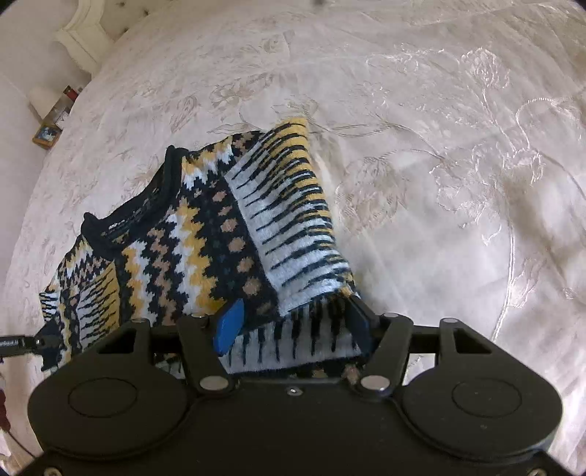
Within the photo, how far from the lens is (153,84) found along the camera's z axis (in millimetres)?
388

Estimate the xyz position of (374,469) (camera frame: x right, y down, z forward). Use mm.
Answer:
(13, 38, 32)

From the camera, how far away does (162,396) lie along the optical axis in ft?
0.157

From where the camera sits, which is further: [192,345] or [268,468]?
[192,345]

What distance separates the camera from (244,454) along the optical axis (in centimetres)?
3.6

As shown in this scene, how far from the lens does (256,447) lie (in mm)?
38

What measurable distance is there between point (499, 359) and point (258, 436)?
0.065m

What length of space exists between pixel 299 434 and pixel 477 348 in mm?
65

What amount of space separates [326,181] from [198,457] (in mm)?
174

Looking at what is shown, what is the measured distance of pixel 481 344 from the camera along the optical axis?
6.9 centimetres

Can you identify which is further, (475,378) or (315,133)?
(315,133)

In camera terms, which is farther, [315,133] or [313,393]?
[315,133]

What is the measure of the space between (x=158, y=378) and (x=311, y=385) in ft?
0.122

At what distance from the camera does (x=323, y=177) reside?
0.186 m

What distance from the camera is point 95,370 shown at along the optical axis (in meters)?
0.050

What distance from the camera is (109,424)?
0.035m

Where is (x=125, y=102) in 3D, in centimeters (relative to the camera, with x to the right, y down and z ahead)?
(-34.9, -28.7, 41.5)
